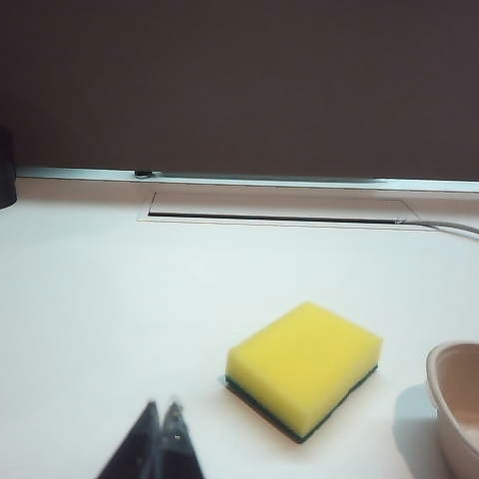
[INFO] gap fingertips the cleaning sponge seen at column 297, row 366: 23.0 cm
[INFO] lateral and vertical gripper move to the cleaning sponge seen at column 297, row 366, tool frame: right by 6.9 cm; down by 14.5 cm
